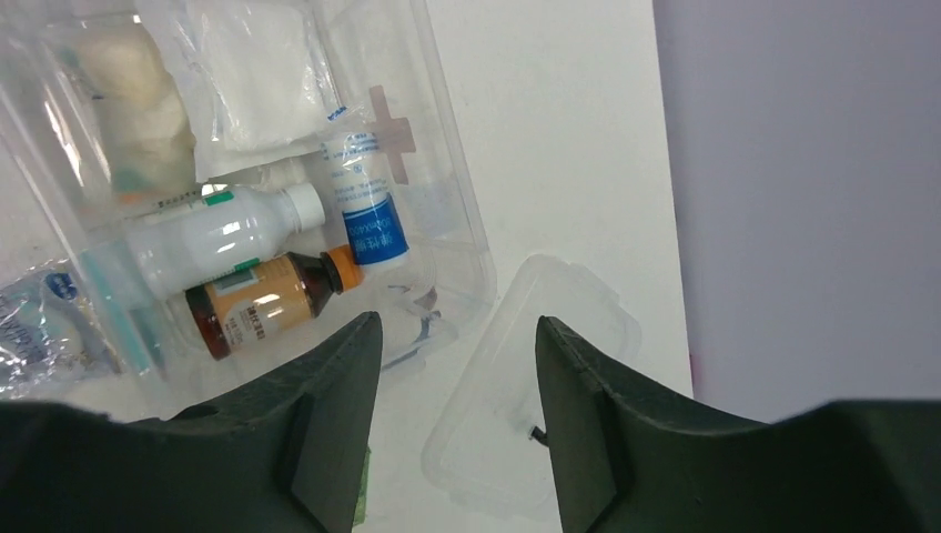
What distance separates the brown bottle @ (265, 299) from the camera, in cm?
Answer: around 27.2 centimeters
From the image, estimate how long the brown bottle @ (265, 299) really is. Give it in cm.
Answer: around 9.3 centimeters
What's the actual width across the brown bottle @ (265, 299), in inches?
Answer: around 1.6 inches
